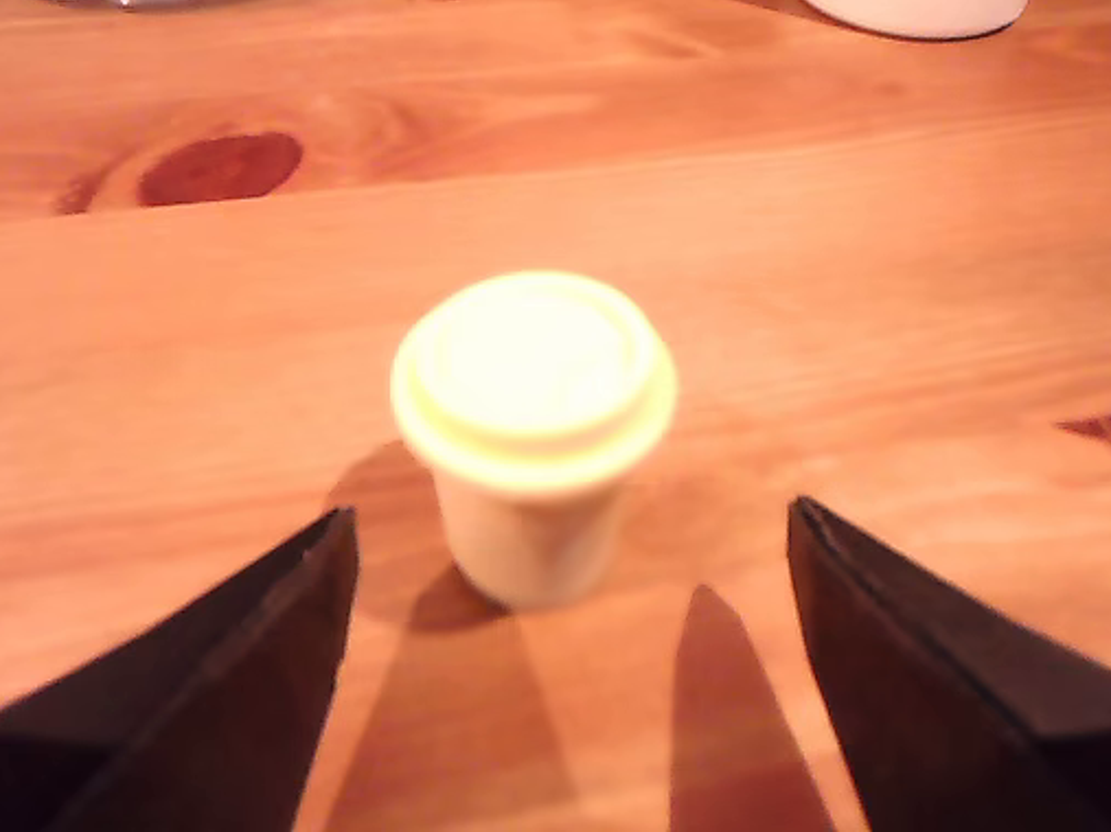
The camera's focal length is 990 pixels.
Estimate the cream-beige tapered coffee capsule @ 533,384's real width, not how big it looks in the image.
33 millimeters
